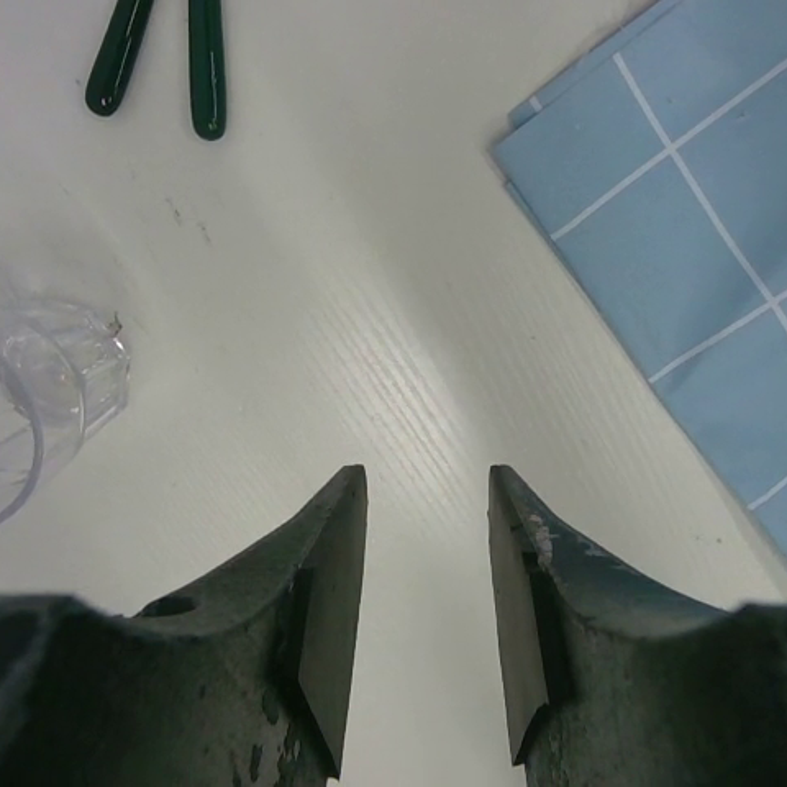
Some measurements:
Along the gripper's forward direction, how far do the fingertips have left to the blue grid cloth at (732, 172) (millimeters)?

169 mm.

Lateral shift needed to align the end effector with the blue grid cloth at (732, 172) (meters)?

0.133 m to the right.

